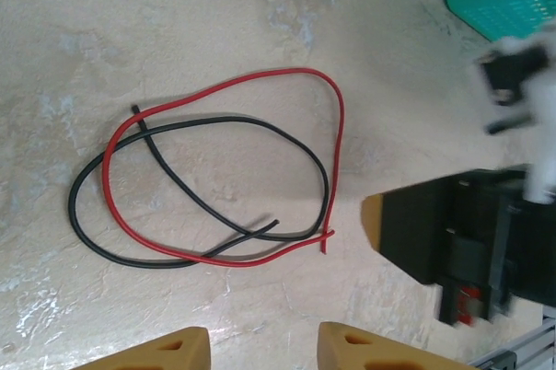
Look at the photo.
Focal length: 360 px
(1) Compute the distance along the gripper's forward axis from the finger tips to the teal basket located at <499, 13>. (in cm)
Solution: Around 33.2 cm forward.
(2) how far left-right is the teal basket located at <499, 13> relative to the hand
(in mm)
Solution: That's 235 mm right.
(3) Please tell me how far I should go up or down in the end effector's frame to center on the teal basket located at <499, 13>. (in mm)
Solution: Move 91 mm up.
